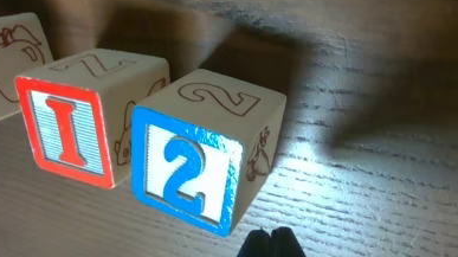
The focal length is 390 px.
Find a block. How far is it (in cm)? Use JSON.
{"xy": [81, 94], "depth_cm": 9.6}
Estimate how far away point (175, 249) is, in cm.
15.4
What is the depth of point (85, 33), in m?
0.128
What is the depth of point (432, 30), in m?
0.089
